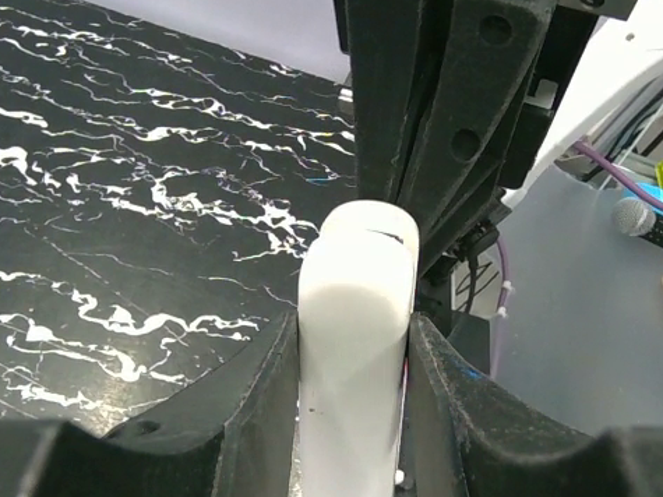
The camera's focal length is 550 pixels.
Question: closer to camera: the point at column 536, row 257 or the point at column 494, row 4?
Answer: the point at column 494, row 4

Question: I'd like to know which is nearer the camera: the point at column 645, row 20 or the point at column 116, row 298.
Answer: the point at column 645, row 20

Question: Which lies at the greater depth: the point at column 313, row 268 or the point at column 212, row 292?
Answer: the point at column 212, row 292

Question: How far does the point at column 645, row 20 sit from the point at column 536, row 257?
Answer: 0.308 m

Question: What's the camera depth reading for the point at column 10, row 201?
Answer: 0.502 m

